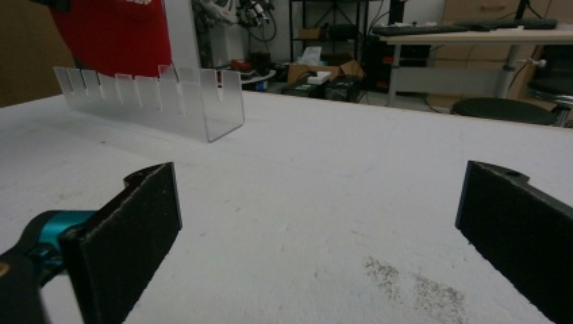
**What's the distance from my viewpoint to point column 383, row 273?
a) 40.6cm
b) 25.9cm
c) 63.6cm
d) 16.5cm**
d

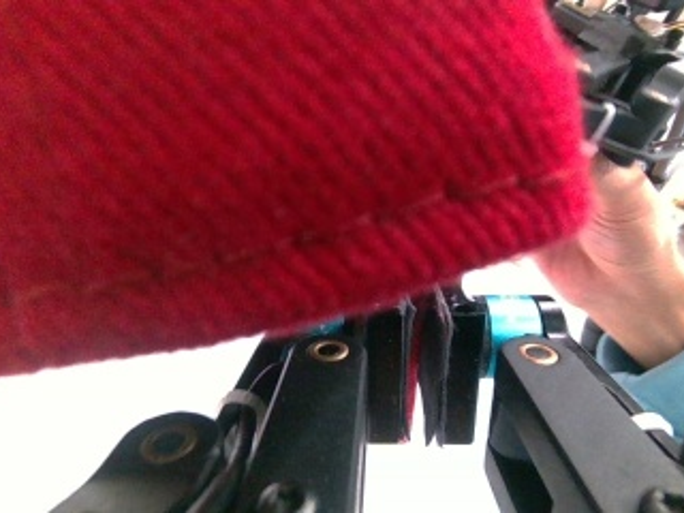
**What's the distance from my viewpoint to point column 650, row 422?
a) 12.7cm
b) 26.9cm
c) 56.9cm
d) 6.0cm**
d

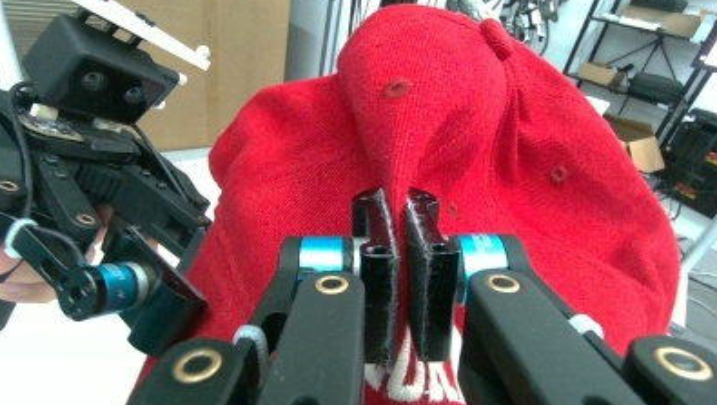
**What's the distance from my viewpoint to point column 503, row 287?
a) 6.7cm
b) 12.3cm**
a

